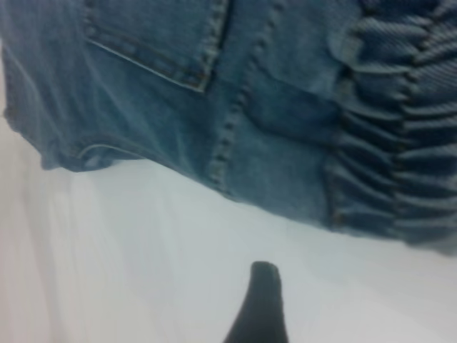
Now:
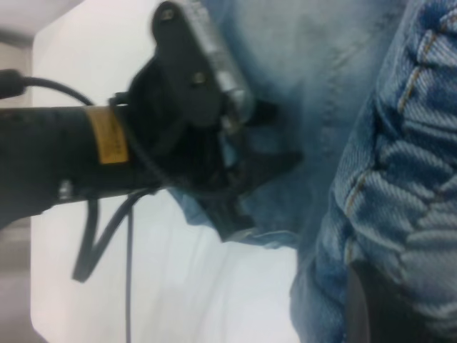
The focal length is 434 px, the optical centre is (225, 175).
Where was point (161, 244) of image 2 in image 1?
[75, 303]
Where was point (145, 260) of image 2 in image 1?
[69, 320]
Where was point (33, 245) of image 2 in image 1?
out of view
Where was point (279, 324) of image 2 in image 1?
out of view
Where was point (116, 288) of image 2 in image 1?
out of view
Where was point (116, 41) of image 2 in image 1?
out of view
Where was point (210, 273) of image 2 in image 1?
[113, 331]
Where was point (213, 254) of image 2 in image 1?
[110, 313]
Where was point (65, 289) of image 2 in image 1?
out of view
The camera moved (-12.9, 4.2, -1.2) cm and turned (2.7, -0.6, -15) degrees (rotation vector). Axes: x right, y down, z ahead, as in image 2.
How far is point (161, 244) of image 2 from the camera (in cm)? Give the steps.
Match in image 1: (75, 303)
Lens distortion: small
With the camera's turn undone = (75, 303) rotated by (-2.7, 0.6, 15) degrees = (47, 281)
Shift in x = 47 - 161 = -114 px
Pixels from centre = 47 - 225 = -178 px
Depth = (focal length × move right - pixels from centre × move ahead) / shift = (434 × (-12.9) - (-178) × (-1.2)) / (-114) = (-5598.6 - 213.6) / (-114) = -5812.2 / (-114) = 51.0 cm
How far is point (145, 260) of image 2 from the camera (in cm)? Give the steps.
Match in image 1: (69, 320)
Lens distortion: small
With the camera's turn undone = (69, 320) rotated by (-2.7, 0.6, 15) degrees = (37, 297)
Shift in x = 37 - 145 = -108 px
Pixels from centre = 37 - 225 = -188 px
Depth = (focal length × move right - pixels from centre × move ahead) / shift = (434 × (-12.9) - (-188) × (-1.2)) / (-108) = (-5598.6 - 225.6) / (-108) = -5824.2 / (-108) = 53.9 cm
